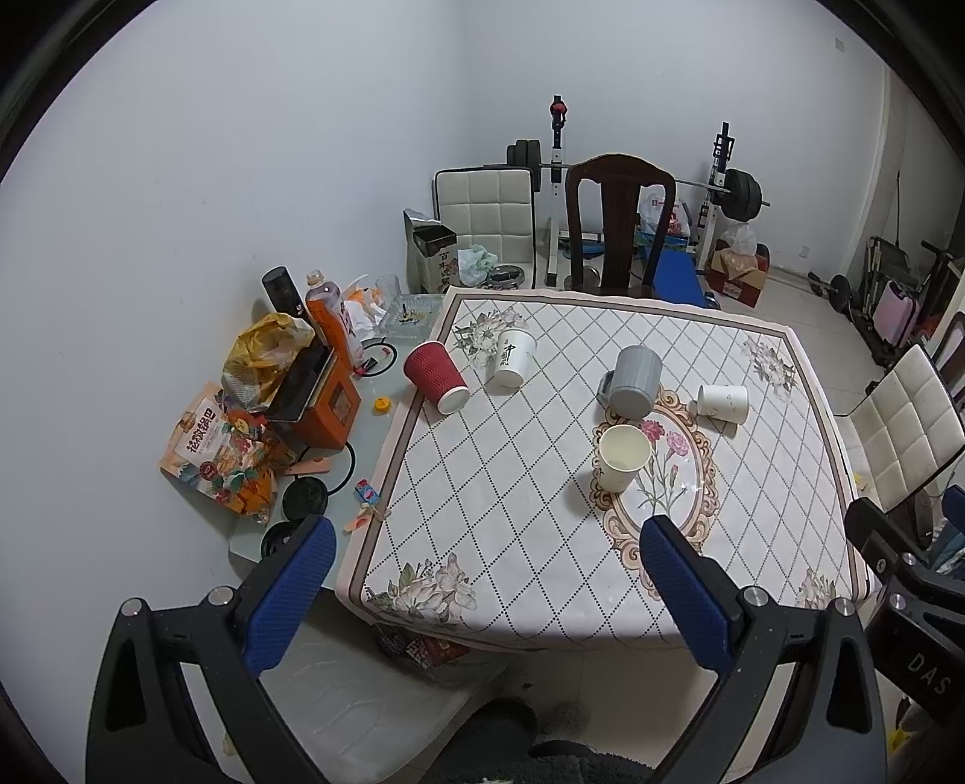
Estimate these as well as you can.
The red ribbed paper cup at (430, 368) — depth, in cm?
60.5 cm.
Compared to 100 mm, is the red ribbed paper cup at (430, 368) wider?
No.
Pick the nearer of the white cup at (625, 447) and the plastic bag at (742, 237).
The white cup.
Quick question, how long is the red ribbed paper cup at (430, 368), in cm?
12.7 cm.
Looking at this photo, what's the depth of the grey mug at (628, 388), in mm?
539 mm.
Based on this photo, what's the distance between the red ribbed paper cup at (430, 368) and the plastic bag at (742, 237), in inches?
84.4 in.
